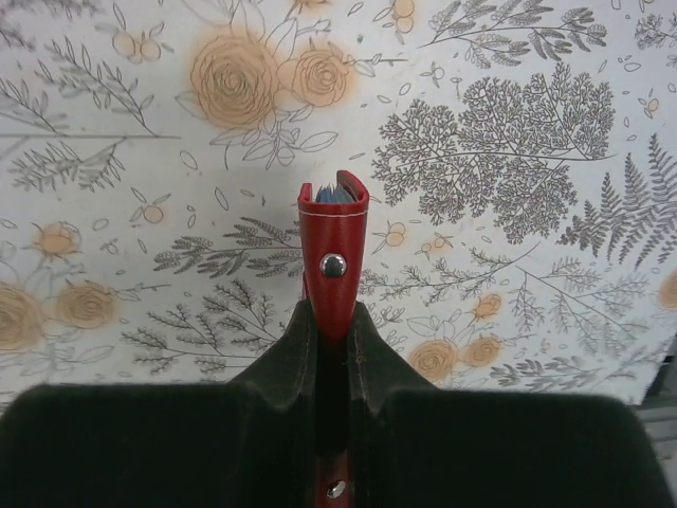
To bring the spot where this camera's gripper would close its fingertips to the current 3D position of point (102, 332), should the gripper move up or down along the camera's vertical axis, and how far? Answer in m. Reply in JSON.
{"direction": "down", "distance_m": 0.022}

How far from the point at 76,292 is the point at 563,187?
0.293m

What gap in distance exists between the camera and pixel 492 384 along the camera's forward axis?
32.3 cm

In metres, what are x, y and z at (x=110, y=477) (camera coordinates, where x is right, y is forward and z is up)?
(-0.016, 0.029, -0.016)

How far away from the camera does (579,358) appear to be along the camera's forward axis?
0.336 metres

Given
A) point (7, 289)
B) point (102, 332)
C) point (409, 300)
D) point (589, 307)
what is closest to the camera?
point (7, 289)

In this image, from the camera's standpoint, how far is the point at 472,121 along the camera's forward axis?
231mm

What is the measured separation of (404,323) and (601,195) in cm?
15.6

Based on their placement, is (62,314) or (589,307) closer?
(62,314)

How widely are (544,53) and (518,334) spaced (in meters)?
0.190

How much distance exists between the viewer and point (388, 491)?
0.109 ft

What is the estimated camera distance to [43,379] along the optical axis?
0.762 ft

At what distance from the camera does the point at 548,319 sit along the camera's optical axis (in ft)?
1.012

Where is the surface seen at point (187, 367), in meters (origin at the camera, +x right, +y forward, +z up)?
(-0.092, 0.251, -0.067)

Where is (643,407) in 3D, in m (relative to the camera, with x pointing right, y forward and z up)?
(0.289, 0.389, -0.142)

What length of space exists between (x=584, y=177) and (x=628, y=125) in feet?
0.130

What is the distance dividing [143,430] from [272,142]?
193mm

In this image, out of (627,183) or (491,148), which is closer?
(491,148)

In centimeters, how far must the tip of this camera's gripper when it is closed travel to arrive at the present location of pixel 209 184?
10.6

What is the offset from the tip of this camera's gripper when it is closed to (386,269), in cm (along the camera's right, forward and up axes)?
(3.1, 10.8, 1.3)

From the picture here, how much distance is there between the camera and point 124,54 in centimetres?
17.9

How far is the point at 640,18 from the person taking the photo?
0.753 feet

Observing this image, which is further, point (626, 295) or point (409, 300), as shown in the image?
point (626, 295)

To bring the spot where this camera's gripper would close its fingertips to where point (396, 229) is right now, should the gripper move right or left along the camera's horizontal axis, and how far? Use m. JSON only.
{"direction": "right", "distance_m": 0.035}

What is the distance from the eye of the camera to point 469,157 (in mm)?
239

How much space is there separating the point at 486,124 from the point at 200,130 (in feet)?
0.507

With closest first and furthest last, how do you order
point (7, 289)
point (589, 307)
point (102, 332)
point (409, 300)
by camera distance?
point (7, 289) → point (102, 332) → point (409, 300) → point (589, 307)
